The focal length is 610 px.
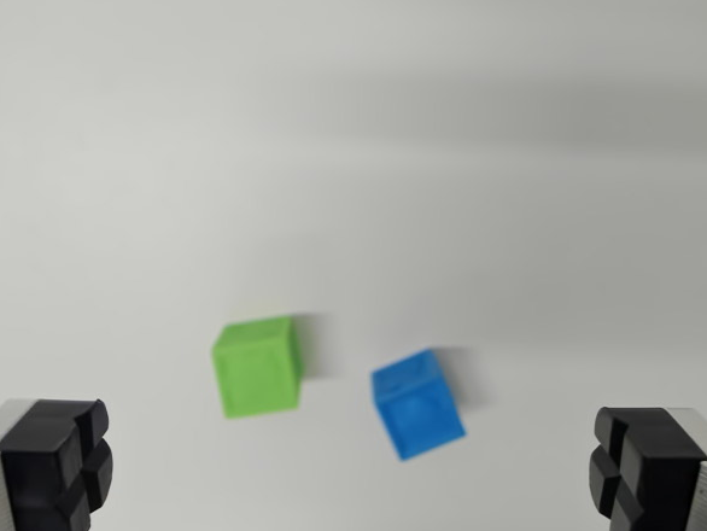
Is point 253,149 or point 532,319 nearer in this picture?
point 253,149

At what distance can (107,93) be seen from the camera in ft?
1.446

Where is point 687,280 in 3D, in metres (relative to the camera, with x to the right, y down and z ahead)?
(0.263, 0.012, 0.480)

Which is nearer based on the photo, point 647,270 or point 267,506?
point 647,270

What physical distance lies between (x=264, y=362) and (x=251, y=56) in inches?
8.58

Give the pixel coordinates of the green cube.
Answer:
[259, 365]

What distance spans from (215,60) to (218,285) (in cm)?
16.6

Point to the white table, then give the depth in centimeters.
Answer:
(355,123), 44.9 centimeters

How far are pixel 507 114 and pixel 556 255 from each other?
11.6 cm

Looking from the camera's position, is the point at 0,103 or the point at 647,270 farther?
the point at 647,270

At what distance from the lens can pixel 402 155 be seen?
1.491 feet

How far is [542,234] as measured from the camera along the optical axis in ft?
1.543

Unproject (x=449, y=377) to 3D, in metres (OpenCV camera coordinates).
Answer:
(0.078, 0.091, 0.496)

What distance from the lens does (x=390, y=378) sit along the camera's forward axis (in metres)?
0.472

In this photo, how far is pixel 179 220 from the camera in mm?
463

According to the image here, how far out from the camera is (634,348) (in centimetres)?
49.3

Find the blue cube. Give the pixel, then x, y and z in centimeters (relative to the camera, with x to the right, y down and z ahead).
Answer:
(416, 402), at (4.7, 10.1, 45.0)

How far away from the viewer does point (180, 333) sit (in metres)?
0.485

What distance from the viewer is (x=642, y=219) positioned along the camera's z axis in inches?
18.45

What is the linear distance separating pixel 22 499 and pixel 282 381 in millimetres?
351
